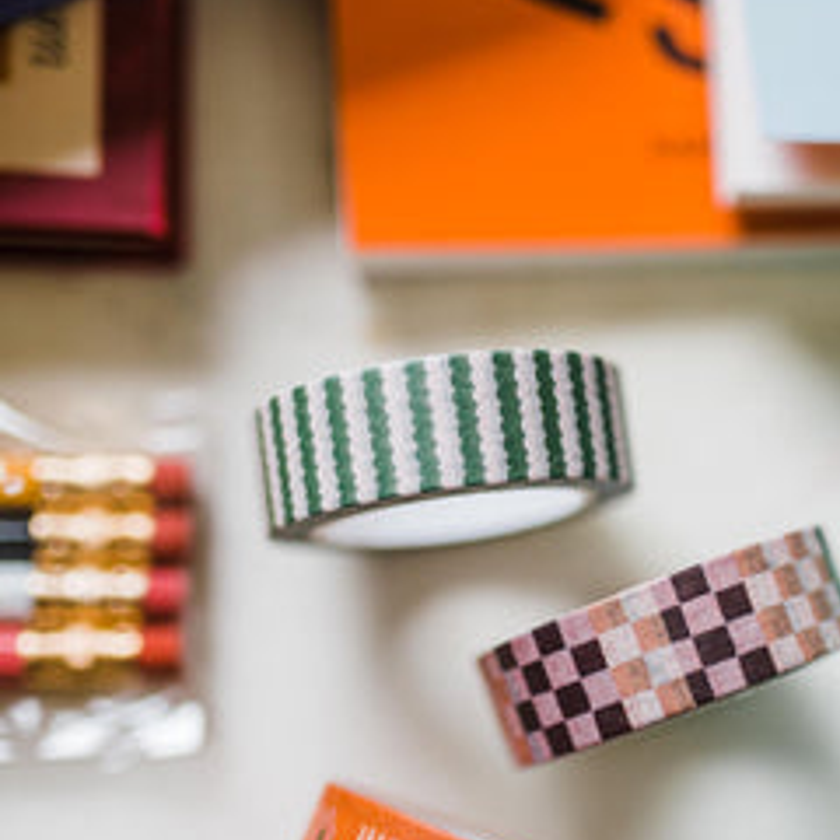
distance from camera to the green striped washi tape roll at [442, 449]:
253 millimetres
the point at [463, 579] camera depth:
298 millimetres
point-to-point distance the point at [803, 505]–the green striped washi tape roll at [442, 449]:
75 millimetres
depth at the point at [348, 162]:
286 millimetres
